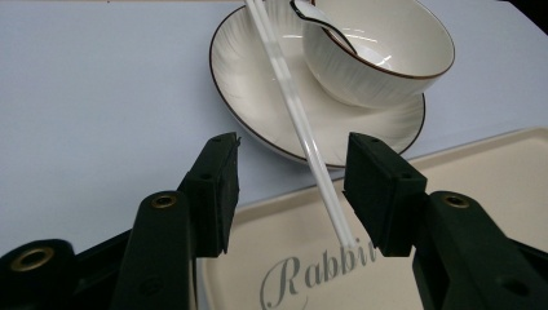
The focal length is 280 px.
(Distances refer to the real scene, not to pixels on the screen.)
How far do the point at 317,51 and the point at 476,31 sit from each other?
32.3 cm

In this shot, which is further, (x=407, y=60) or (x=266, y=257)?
(x=407, y=60)

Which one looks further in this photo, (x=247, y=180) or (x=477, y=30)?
(x=477, y=30)

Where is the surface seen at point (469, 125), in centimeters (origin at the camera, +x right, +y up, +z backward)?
(19.9, 3.0, -28.3)

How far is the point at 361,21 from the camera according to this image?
25.0 centimetres

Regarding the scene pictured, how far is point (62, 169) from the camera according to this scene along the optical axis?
0.175 m

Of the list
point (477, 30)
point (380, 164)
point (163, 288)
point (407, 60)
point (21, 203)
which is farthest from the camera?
point (477, 30)

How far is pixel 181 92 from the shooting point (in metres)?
0.224

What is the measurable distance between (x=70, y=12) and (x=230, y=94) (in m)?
0.163

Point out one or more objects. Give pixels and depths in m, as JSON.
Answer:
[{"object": "white chopsticks", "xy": [294, 106], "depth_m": 0.180}, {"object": "plate", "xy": [259, 97], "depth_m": 0.231}, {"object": "spoon", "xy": [319, 21], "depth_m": 0.166}, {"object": "bowl", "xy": [380, 54], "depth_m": 0.258}, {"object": "tray", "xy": [491, 175], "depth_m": 0.252}]

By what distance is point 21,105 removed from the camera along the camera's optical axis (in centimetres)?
19.0

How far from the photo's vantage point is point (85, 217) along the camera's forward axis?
0.165 metres

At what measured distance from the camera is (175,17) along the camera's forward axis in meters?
0.265

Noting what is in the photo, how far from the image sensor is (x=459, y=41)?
0.357 metres

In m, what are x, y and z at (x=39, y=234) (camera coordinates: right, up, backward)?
(-0.132, -0.044, -0.156)

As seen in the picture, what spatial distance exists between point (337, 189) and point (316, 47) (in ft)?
0.331

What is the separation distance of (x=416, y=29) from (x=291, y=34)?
0.111m

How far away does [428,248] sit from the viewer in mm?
73
